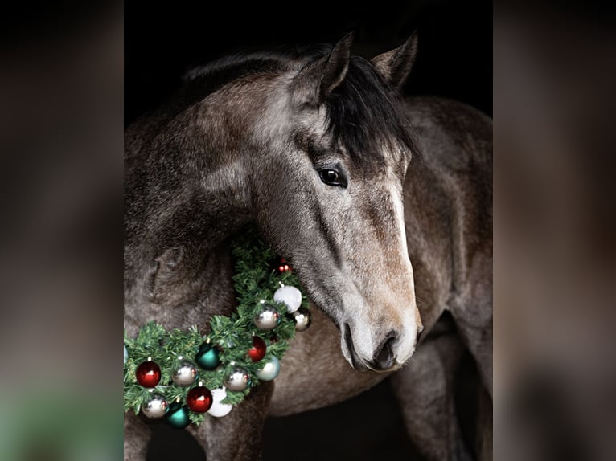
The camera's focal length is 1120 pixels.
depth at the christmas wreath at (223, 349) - 2221 millimetres
